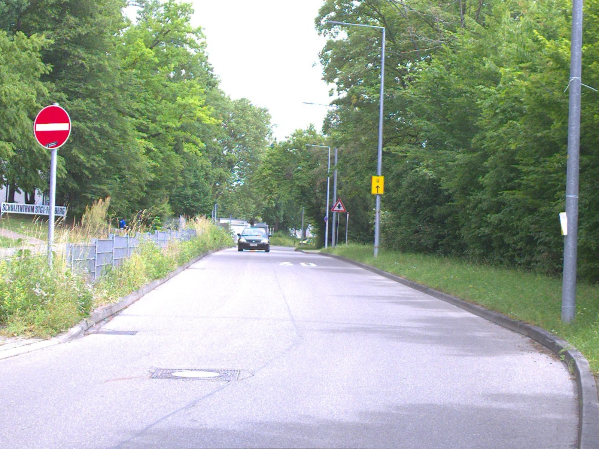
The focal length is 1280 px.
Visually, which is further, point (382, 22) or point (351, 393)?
point (382, 22)

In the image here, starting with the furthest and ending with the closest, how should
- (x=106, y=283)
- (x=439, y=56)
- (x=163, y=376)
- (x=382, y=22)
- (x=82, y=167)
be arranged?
1. (x=82, y=167)
2. (x=382, y=22)
3. (x=439, y=56)
4. (x=106, y=283)
5. (x=163, y=376)

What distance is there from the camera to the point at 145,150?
7043 cm

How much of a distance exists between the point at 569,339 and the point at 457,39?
90.6 feet

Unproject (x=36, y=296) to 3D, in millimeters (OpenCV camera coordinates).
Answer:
(-3176, 861, 15468)

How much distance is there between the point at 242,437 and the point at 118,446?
0.85 metres

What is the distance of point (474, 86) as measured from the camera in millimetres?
36194

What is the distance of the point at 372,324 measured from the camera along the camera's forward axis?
1821cm

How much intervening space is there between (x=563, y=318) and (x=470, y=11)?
28387 mm

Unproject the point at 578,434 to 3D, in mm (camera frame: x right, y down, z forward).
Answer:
(2005, 1495, 9248)

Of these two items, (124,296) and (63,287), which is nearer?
(63,287)

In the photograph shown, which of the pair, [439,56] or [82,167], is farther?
[82,167]

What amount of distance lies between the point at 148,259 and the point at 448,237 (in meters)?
20.3

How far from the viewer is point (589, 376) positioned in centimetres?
1195

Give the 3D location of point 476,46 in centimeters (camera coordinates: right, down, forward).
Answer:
(516, -516, 3751)

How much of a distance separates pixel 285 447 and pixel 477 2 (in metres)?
37.4

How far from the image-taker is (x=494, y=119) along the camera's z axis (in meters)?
33.1

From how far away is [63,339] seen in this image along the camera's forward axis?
14.5m

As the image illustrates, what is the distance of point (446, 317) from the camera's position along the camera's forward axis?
66.0 ft

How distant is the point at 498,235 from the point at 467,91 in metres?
5.38

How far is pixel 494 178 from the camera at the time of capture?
114 feet

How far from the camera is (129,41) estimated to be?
72184 millimetres

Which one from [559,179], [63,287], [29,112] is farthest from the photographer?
[29,112]
